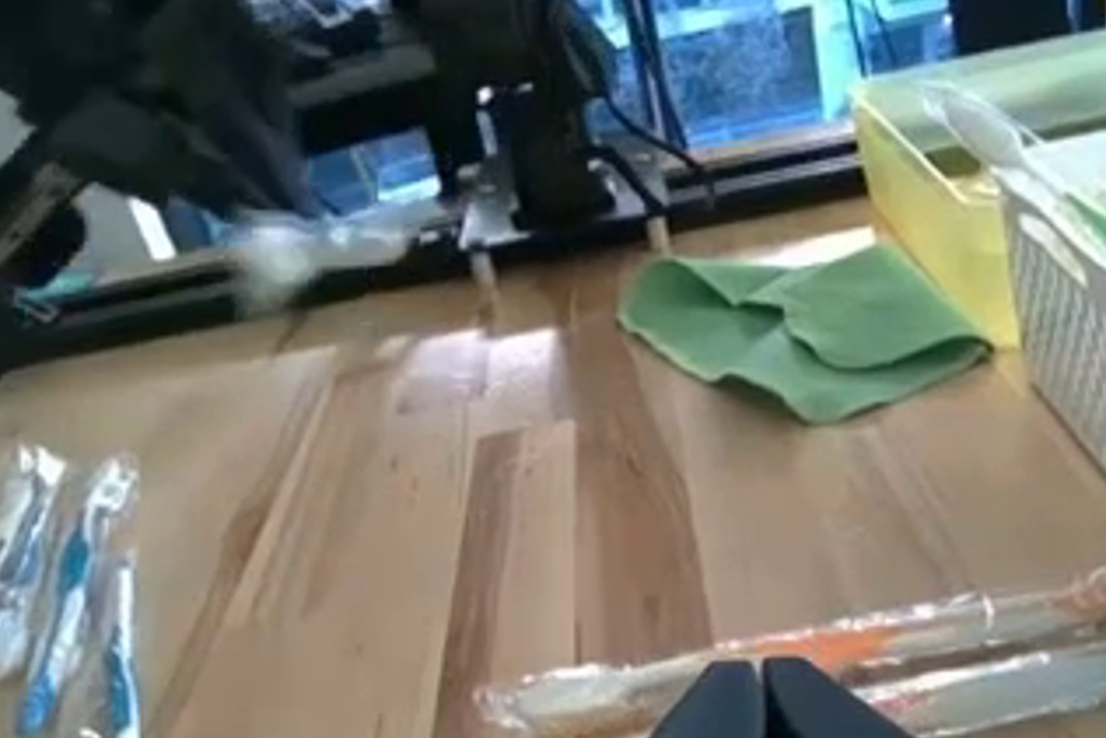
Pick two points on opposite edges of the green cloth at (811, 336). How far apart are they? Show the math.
Physical size: about 14.8 cm
Opposite edges: (654, 347), (972, 326)
Size in pixels = sqrt((972 - 654)^2 + (347 - 326)^2) = 319 px
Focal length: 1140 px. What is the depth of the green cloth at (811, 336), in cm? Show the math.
Depth = focal length * physical size / size in pixels = 1140 * 14.8 / 319 = 52.9 cm
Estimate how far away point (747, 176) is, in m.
0.704
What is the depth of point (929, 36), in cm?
356.6
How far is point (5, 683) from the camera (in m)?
0.398
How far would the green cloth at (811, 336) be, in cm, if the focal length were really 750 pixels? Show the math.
Depth = focal length * physical size / size in pixels = 750 * 14.8 / 319 = 34.8 cm
